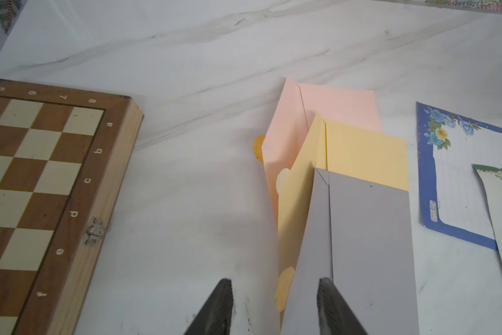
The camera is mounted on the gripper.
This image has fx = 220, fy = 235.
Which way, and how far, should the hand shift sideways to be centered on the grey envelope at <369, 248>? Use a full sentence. I need to move sideways to line up with the grey envelope at <369, 248>, and the move is 9.1 cm right.
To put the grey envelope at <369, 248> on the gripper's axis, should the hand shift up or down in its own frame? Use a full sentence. To aim directly at the grey envelope at <369, 248>, the end effector must shift, in its own frame, down.
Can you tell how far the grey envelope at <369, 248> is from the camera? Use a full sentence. In this image, the depth of the grey envelope at <369, 248> is roughly 21.6 cm.
